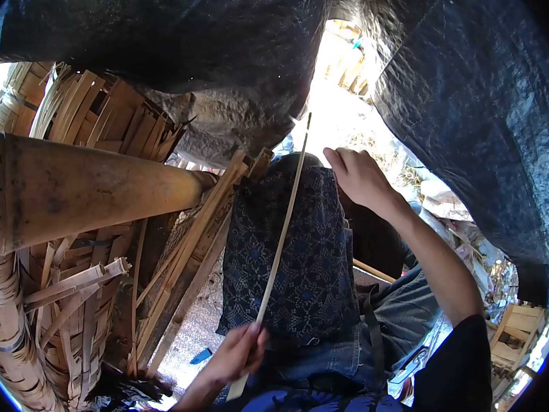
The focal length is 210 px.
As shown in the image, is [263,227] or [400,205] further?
[263,227]

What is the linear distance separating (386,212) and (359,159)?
92 mm

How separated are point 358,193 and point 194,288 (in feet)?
1.368

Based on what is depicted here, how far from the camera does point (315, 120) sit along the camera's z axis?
3.278ft

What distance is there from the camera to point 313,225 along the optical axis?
361mm

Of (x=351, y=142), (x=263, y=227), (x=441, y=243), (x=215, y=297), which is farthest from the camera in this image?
(x=351, y=142)

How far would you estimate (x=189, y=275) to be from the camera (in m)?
0.450

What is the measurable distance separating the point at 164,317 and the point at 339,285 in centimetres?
45.1

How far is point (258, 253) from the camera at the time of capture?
345 millimetres

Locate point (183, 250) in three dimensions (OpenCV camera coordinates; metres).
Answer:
(-0.207, 0.105, 0.445)

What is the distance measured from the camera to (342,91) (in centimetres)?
100.7

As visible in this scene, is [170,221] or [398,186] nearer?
[170,221]

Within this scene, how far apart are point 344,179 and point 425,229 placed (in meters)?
0.146

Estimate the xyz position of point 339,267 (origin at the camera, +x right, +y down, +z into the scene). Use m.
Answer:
(0.119, 0.112, 0.361)

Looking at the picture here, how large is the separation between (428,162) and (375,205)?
42.6 centimetres

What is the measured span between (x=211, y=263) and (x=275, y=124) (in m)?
0.363

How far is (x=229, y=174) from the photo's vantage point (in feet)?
1.383

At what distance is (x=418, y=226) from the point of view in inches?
9.73

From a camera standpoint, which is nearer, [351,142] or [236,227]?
[236,227]

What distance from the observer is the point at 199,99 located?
21.21 inches

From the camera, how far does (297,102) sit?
397 mm

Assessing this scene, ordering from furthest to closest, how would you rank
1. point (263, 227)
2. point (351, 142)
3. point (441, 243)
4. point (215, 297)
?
point (351, 142) → point (215, 297) → point (263, 227) → point (441, 243)

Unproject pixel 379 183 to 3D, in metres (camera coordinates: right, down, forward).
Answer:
(0.158, -0.032, 0.289)
